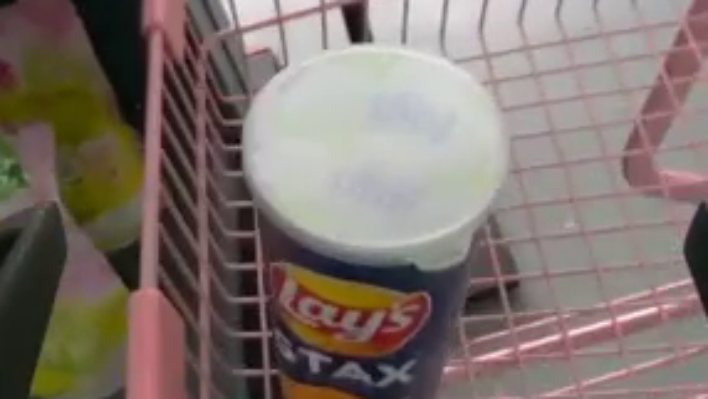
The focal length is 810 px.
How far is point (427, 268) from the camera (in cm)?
20.2
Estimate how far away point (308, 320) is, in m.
0.233
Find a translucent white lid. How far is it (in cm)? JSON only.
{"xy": [375, 147], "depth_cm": 20.4}
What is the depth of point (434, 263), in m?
0.201
